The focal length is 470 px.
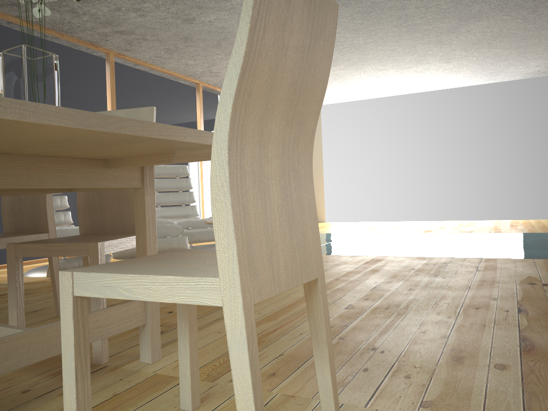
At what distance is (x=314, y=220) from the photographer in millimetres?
1106

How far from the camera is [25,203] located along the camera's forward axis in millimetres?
2469

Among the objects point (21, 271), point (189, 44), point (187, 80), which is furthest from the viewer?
point (187, 80)

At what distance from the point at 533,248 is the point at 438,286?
2106 mm

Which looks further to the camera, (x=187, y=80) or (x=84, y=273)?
(x=187, y=80)

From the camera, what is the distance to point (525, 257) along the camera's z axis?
12.7 ft

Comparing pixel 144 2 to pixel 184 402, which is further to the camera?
pixel 144 2

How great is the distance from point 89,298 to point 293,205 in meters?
1.56

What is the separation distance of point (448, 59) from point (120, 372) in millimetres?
6538

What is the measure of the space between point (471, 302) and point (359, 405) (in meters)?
1.36

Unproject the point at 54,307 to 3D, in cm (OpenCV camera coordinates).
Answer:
(-124, 66, 269)

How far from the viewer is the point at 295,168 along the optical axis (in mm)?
1047

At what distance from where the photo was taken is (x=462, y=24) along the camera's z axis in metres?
5.39

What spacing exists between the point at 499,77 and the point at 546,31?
7.65 ft

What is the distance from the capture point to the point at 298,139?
1053mm

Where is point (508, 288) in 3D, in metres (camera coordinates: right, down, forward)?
(1.33, 0.56, 2.70)

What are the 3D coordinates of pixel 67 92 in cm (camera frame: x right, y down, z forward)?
(-228, -109, 523)

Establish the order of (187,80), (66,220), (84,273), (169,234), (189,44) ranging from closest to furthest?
1. (84,273)
2. (169,234)
3. (66,220)
4. (189,44)
5. (187,80)

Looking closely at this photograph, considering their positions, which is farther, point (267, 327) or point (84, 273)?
point (267, 327)

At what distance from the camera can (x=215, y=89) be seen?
7942 millimetres

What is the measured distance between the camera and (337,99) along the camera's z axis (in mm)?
9415

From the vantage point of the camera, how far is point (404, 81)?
317 inches

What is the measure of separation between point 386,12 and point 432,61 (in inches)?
90.0
